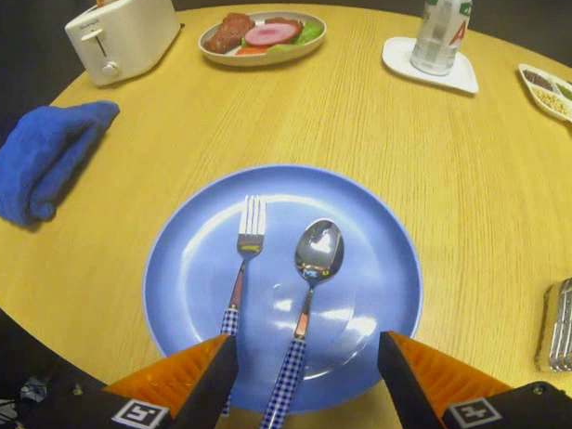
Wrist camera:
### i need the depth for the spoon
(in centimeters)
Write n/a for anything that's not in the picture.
approx. 20.5 cm

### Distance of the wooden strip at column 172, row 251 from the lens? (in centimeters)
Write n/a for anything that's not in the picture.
n/a

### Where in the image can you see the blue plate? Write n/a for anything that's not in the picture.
column 379, row 246

